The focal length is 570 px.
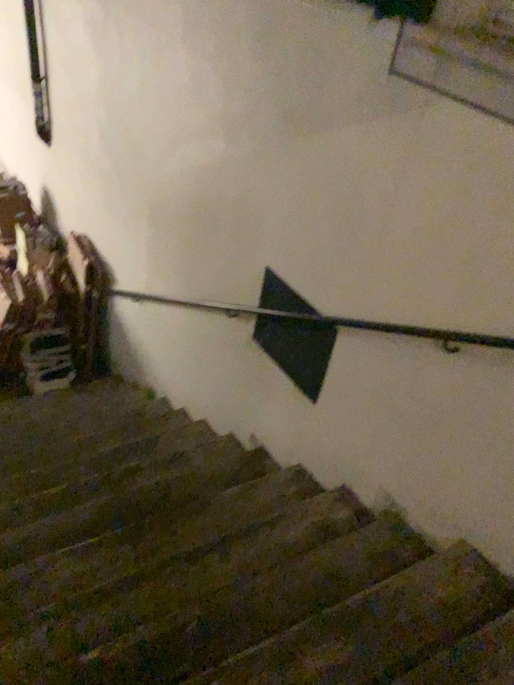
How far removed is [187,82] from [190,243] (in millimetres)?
931

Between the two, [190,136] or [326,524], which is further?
[190,136]

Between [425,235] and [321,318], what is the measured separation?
0.75 meters

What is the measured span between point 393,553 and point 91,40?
13.5 feet

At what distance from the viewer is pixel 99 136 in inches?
180

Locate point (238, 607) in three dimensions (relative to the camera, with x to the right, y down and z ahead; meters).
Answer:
(-0.06, 0.95, 1.98)

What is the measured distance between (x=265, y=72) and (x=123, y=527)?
213 centimetres

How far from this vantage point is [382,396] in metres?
2.38

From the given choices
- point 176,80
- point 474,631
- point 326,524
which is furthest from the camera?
point 176,80

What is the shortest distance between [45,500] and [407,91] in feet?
8.28

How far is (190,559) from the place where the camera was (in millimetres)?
2271

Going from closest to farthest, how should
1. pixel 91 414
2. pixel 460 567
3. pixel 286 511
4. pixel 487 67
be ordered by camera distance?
pixel 487 67, pixel 460 567, pixel 286 511, pixel 91 414

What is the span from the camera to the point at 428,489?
7.45 ft

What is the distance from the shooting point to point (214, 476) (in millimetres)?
2990

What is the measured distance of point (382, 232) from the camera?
2160mm

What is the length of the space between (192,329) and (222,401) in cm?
55

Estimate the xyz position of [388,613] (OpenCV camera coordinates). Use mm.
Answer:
(427, 897, 1831)

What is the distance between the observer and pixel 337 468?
276 centimetres

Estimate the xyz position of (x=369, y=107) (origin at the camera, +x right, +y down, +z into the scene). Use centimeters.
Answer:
(41, -83, 206)

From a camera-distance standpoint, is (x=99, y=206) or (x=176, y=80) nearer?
(x=176, y=80)

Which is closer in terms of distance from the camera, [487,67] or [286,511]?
[487,67]

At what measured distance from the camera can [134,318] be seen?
186 inches

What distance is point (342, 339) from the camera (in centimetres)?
253
